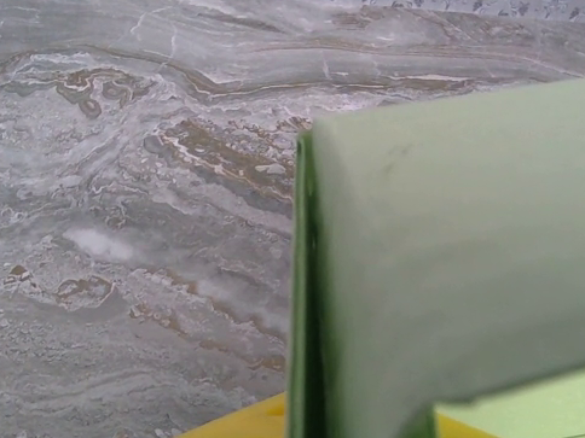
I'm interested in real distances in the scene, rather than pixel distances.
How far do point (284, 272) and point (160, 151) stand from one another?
10.2 cm

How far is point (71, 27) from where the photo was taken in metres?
0.338

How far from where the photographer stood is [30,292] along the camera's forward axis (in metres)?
0.205

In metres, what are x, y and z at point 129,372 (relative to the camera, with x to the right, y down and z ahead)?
(-0.063, 0.060, 0.188)

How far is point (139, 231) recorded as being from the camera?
23.2cm

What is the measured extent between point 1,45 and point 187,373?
254mm

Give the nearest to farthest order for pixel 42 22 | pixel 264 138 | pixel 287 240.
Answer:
1. pixel 287 240
2. pixel 264 138
3. pixel 42 22

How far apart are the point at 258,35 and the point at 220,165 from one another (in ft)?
0.474

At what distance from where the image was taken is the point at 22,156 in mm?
255

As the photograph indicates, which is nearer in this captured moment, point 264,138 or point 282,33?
point 264,138

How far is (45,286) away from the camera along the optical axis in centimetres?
20.8

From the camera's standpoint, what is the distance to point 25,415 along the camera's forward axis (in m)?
0.173

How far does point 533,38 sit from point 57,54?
390 mm

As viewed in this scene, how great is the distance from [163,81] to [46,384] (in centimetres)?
19.8

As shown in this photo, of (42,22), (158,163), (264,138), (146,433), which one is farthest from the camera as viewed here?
(42,22)

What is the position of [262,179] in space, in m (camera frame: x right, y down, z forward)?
(-0.016, -0.022, 0.264)

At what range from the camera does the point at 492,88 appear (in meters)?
0.356

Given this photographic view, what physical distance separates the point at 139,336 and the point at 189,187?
0.086 m

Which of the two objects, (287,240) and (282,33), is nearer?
(287,240)

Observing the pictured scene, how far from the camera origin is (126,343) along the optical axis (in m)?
0.195

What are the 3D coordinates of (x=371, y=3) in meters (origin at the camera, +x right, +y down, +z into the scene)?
(0.075, -0.203, 0.446)

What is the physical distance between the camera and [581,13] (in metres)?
0.485

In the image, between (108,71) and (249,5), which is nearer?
(108,71)
